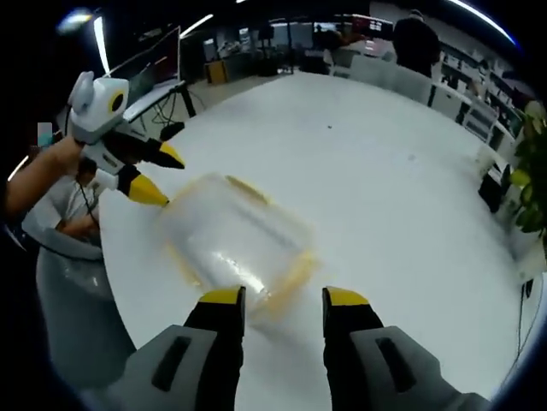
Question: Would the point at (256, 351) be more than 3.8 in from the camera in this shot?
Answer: yes

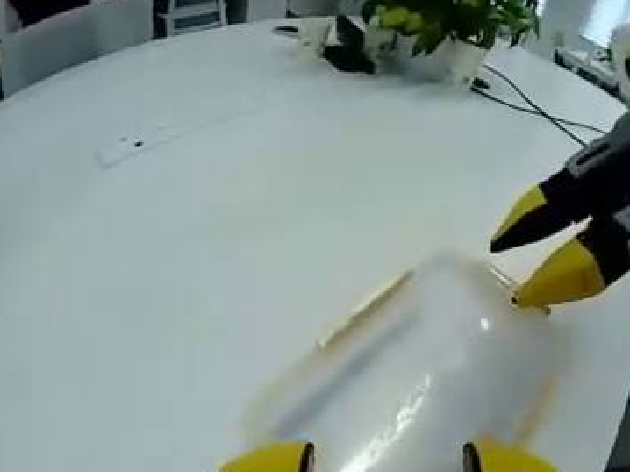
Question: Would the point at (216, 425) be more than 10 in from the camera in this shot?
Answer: no

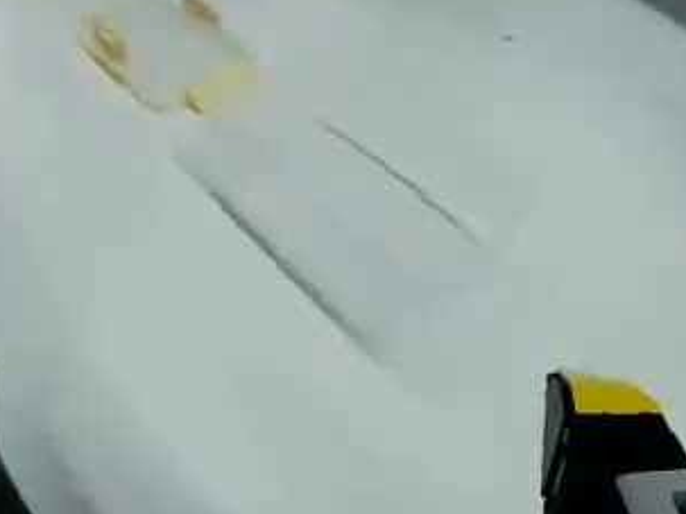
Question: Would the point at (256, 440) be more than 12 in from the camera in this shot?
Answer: no

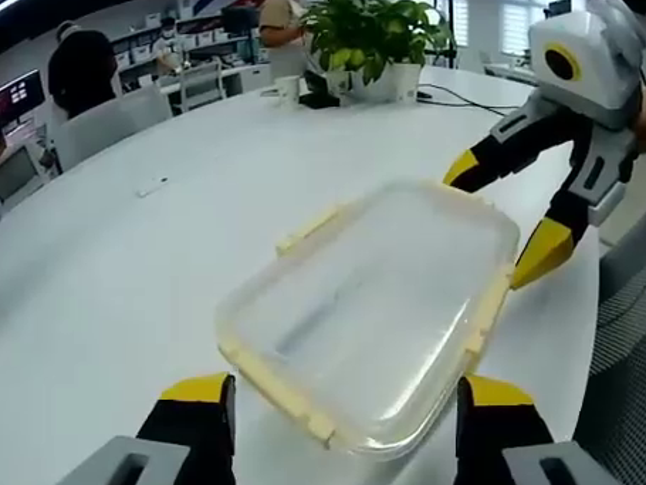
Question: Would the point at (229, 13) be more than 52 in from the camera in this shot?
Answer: yes

